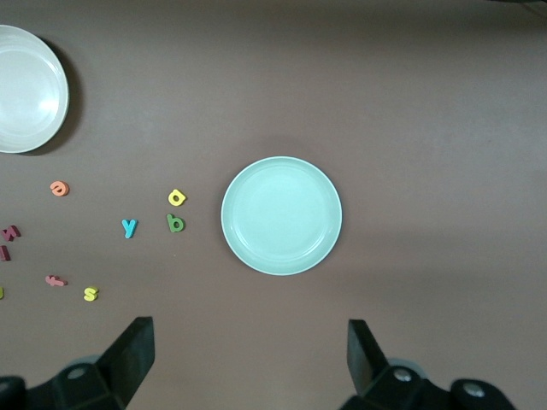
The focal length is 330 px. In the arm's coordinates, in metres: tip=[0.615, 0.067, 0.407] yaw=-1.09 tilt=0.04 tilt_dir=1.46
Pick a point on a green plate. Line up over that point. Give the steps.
Green plate: at (281, 216)
Going straight down, the gripper lands at: (275, 219)
Gap right in the image ~ 0.011 m
Gap up in the image ~ 0.004 m
Image right, in the arm's axes = (cos(yaw), sin(yaw)) = (cos(-1.09), sin(-1.09)) = (0.462, -0.887)
Image up, in the arm's axes = (-sin(yaw), cos(yaw)) = (0.887, 0.462)
Move = gap right * image right + gap up * image up = 0.011 * (0.462, -0.887) + 0.004 * (0.887, 0.462) = (0.009, -0.008) m
New position = tip + move = (0.615, 0.067) + (0.009, -0.008) = (0.624, 0.059) m
Distance to move = sqrt(0.009**2 + (-0.008)**2) = 0.012 m
Already lined up (within 0.02 m)? 0.012 < 0.02, so yes
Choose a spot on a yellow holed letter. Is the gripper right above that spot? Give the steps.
Yellow holed letter: at (177, 199)
Going straight down, the gripper lands at: (275, 219)
Gap right in the image ~ -0.169 m
Gap up in the image ~ 0.035 m
Image right, in the arm's axes = (cos(yaw), sin(yaw)) = (cos(-1.09), sin(-1.09)) = (0.462, -0.887)
Image up, in the arm's axes = (-sin(yaw), cos(yaw)) = (0.887, 0.462)
Move = gap right * image right + gap up * image up = -0.169 * (0.462, -0.887) + 0.035 * (0.887, 0.462) = (-0.047, 0.166) m
New position = tip + move = (0.615, 0.067) + (-0.047, 0.166) = (0.568, 0.233) m
Distance to move = sqrt((-0.047)**2 + 0.166**2) = 0.173 m
Lined up (within 0.02 m)? 0.173 >= 0.02, so no
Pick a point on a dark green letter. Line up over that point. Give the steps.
Dark green letter: at (177, 224)
Going straight down, the gripper lands at: (275, 219)
Gap right in the image ~ -0.171 m
Gap up in the image ~ -0.009 m
Image right, in the arm's axes = (cos(yaw), sin(yaw)) = (cos(-1.09), sin(-1.09)) = (0.462, -0.887)
Image up, in the arm's axes = (-sin(yaw), cos(yaw)) = (0.887, 0.462)
Move = gap right * image right + gap up * image up = -0.171 * (0.462, -0.887) + (-0.009) * (0.887, 0.462) = (-0.087, 0.148) m
New position = tip + move = (0.615, 0.067) + (-0.087, 0.148) = (0.528, 0.215) m
Distance to move = sqrt((-0.087)**2 + 0.148**2) = 0.172 m
Already lined up (within 0.02 m)? 0.172 >= 0.02, so no
